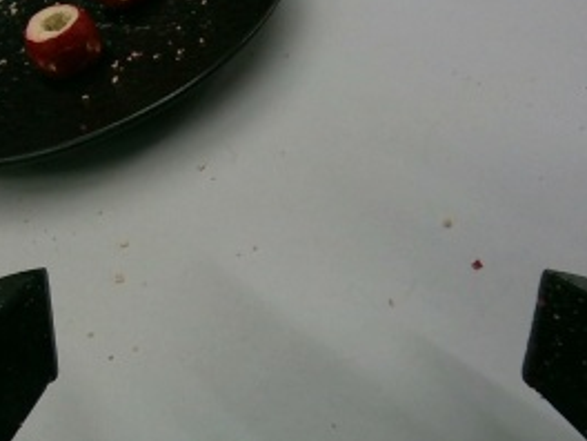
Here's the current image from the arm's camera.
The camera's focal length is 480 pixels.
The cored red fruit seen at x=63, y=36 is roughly 3.0 cm across.
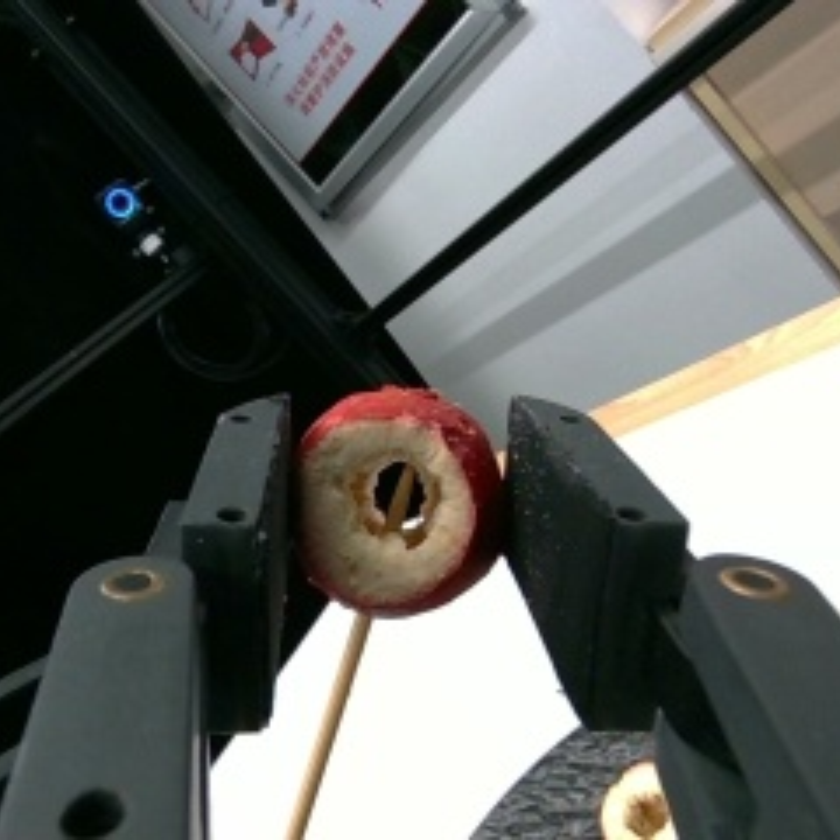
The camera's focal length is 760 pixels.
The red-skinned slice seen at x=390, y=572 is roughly 2.5 cm across.
